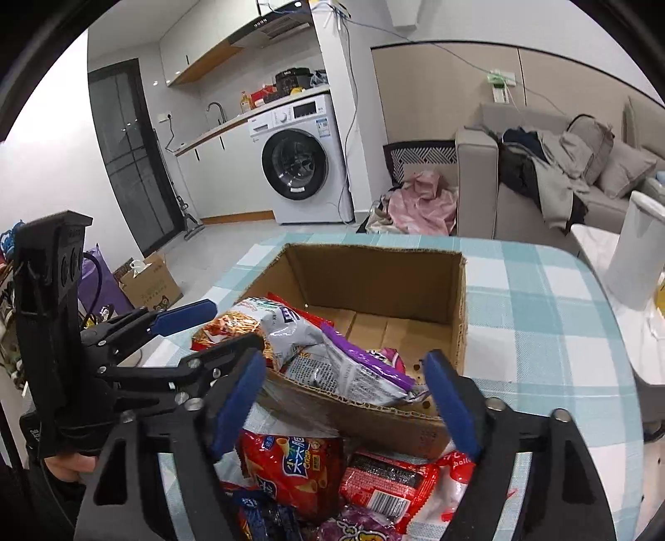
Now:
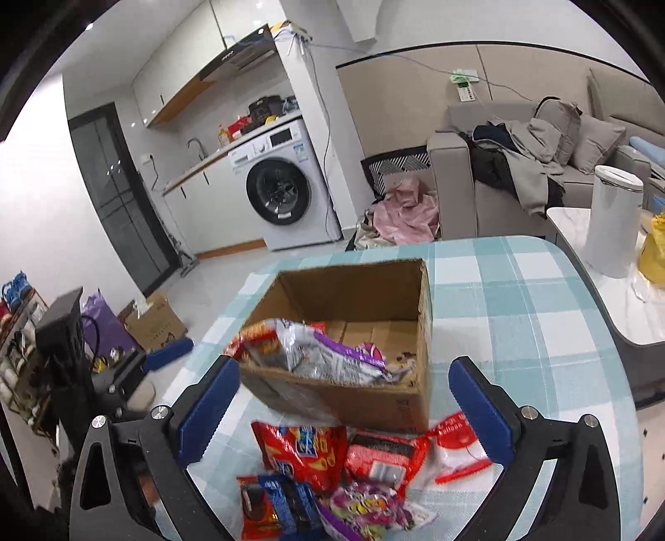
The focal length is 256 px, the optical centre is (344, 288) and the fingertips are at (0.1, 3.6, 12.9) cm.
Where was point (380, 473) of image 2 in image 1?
[381, 505]
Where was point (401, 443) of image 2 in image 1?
[407, 470]
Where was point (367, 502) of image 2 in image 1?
[361, 538]
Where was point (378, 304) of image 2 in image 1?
[398, 298]
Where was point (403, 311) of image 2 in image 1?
[427, 311]
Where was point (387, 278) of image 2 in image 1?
[414, 269]
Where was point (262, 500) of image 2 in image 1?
[236, 517]
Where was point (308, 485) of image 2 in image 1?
[293, 508]
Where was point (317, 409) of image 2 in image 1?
[313, 418]
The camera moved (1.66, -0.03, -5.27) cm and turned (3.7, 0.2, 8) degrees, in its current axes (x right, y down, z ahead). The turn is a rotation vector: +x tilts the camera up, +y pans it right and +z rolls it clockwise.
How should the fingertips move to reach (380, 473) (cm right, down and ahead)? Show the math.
Same point in image 1: (381, 505)
Lens distortion: too large to triangulate
Depth by eye ≈ 17.6 cm
Right of the camera ≈ 3.1 cm
Down from the camera ≈ 15.9 cm
Offset = (right, down, depth) - fingertips = (3.1, 15.9, 17.6) - (0.1, 3.6, 12.9) = (3.0, 12.3, 4.7) cm
If I closed now, would that point be between the fingertips? no
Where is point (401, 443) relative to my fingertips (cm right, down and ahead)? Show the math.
Same point in image 1: (407, 470)
Lens distortion: too large to triangulate
Depth by eye ≈ 19.8 cm
Right of the camera ≈ 5.2 cm
Down from the camera ≈ 14.1 cm
Offset = (right, down, depth) - fingertips = (5.2, 14.1, 19.8) - (0.1, 3.6, 12.9) = (5.1, 10.5, 6.9) cm
If I closed now, would that point be between the fingertips? no
